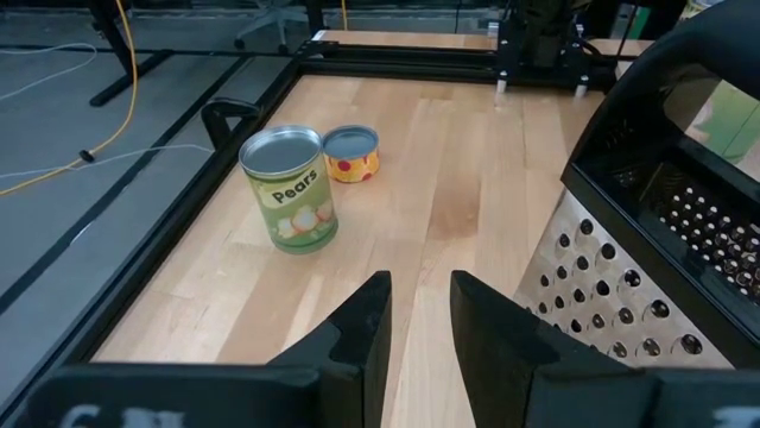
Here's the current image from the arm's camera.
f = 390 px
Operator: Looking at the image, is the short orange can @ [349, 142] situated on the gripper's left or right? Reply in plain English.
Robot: In the photo, the short orange can @ [349, 142] is found to the left of the gripper.
